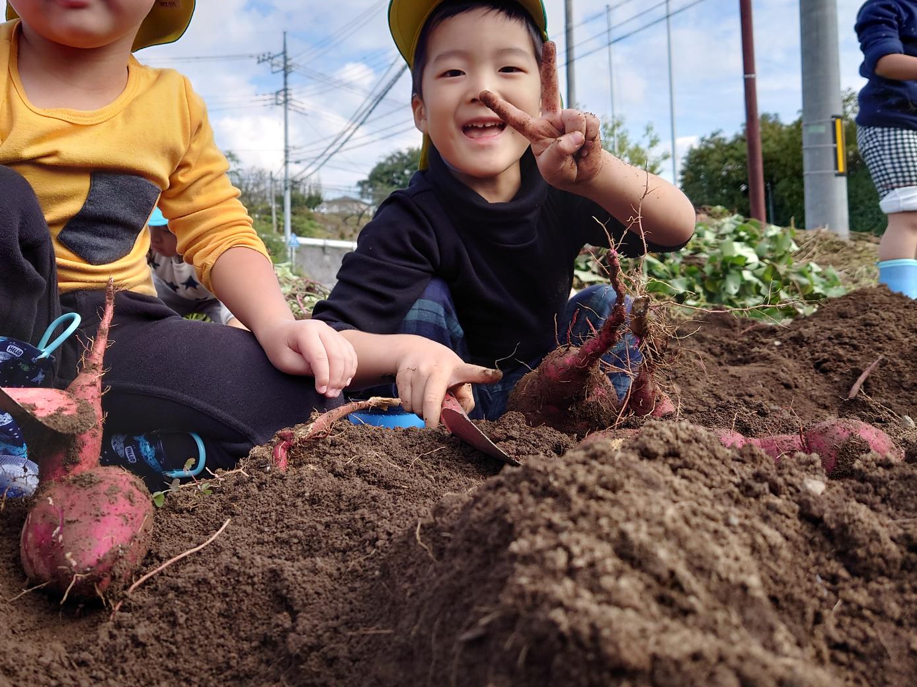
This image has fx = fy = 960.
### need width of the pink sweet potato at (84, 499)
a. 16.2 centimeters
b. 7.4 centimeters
b

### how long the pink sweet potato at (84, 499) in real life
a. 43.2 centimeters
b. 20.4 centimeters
b

